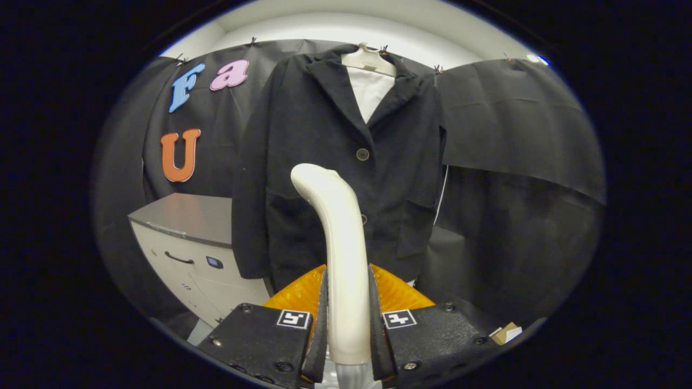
**Question:** Check whether the distance from the camera to the garment steamer at (338, 243) is below 0.06 metres. Answer in JSON.
**Answer:** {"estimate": false}

**Question:** Determine whether the spot at (309, 283) or the spot at (394, 149) is closer to the camera. Answer in JSON.
**Answer:** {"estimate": "spot at (309, 283)"}

**Question:** When you look at this picture and think about how far things are from the camera, which would you say is nearer, the spot at (472, 239) or the spot at (361, 155)? Answer in JSON.
**Answer:** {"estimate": "spot at (361, 155)"}

**Question:** Check whether the distance from the camera to the dark jacket at (324, 162) exceeds 0.19 metres. Answer in JSON.
**Answer:** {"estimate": true}

**Question:** Estimate depth: the white shirt at (370, 92). Use meters. Answer in JSON.
**Answer:** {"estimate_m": 0.288}

